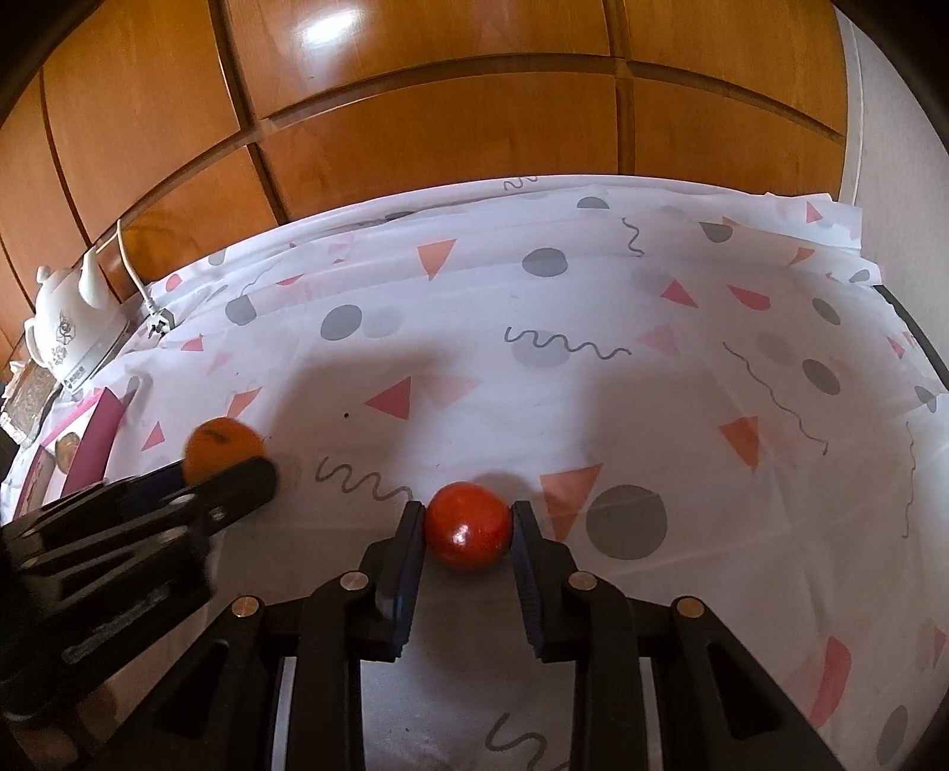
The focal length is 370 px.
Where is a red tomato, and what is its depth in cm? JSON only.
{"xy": [468, 525], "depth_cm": 10.5}
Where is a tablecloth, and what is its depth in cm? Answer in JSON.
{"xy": [593, 385], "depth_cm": 16.2}
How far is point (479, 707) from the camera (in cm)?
8.5
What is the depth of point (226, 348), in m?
0.23
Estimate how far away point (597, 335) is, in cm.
18.2
